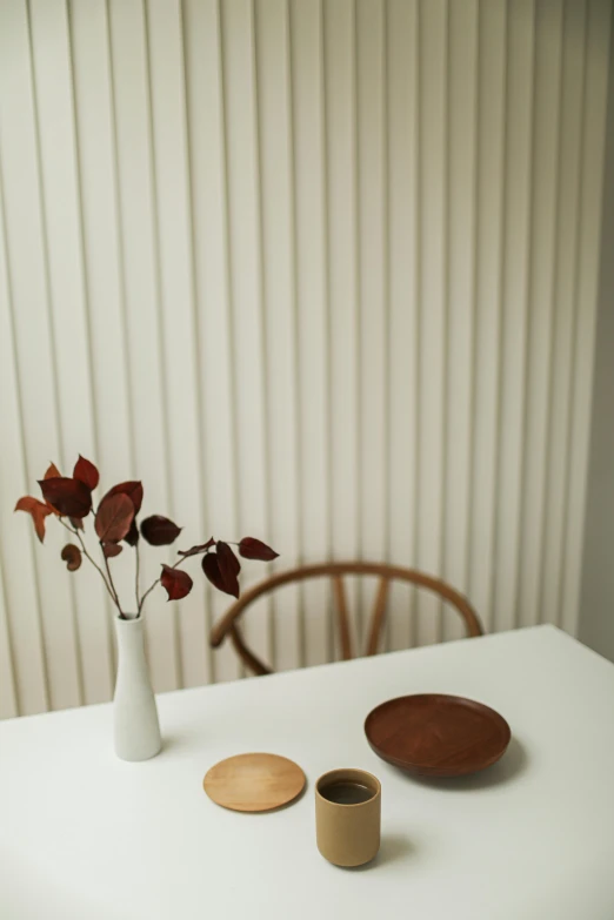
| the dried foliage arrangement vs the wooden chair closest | dried foliage arrangement |
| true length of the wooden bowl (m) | 0.2 |
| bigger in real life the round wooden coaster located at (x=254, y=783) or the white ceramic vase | white ceramic vase |
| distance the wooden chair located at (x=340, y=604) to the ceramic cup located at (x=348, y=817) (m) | 0.8 |
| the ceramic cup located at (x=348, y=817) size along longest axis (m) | 0.1 |
